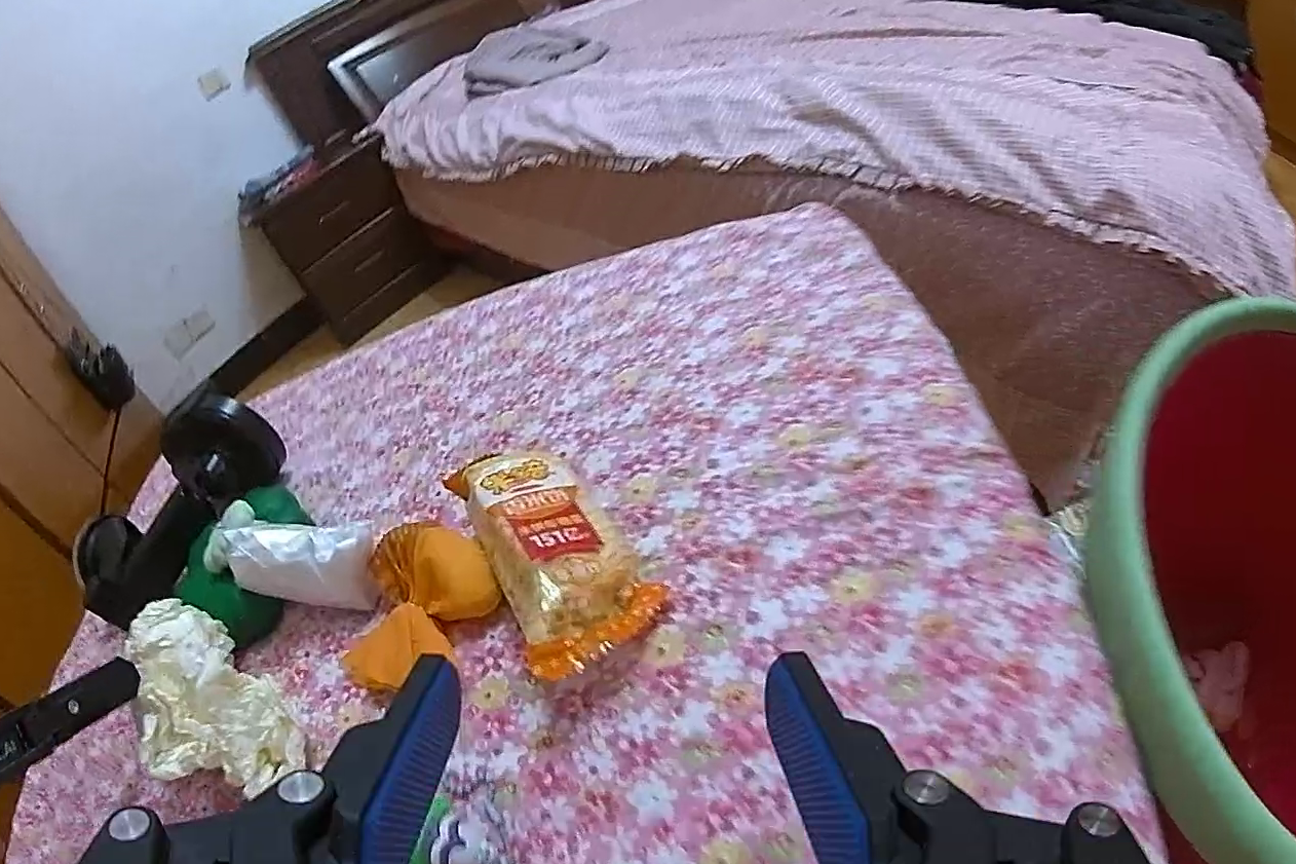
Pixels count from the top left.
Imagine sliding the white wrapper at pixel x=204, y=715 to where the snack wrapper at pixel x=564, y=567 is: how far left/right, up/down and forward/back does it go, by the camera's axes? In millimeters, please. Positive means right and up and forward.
(+133, +57, +7)
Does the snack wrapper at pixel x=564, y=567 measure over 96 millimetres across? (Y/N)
N.
